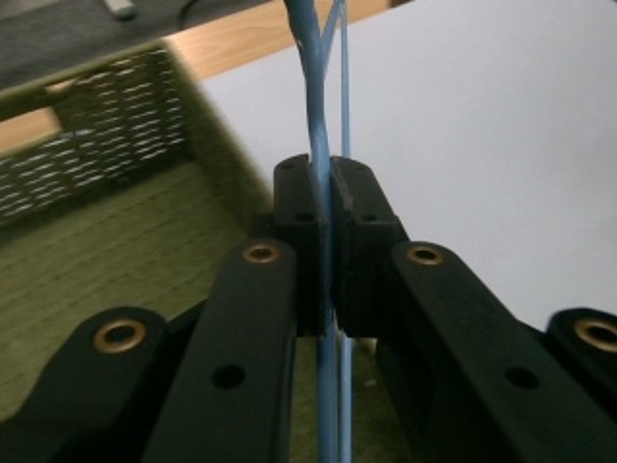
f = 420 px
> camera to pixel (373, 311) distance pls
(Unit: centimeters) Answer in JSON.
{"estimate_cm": 9.2}
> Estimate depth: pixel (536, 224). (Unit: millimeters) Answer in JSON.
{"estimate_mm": 388}
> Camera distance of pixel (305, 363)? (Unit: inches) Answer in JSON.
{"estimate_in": 11.7}
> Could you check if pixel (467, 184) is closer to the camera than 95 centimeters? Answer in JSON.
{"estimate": true}
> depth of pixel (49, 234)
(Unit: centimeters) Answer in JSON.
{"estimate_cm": 31.7}
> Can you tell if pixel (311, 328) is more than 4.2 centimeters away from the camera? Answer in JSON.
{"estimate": true}
